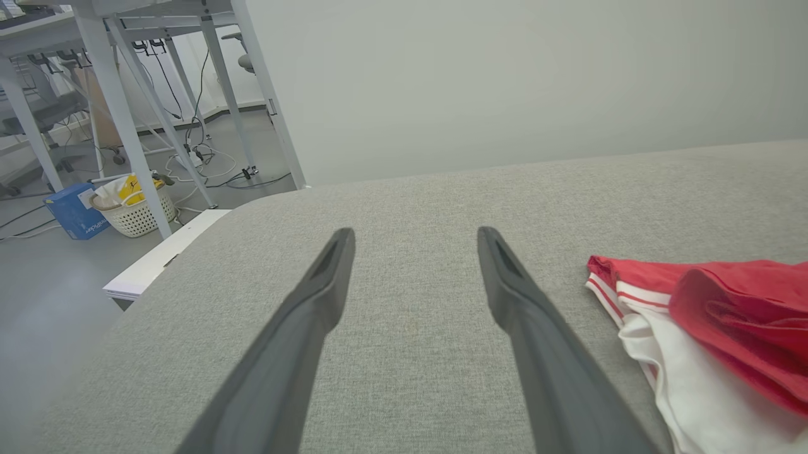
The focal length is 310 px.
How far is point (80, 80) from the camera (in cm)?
192.0
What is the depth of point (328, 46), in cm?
58.7
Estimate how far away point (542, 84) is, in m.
0.58
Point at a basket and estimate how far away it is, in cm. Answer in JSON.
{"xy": [136, 211], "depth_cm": 119.0}
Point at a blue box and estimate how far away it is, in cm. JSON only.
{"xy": [72, 211], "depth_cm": 124.4}
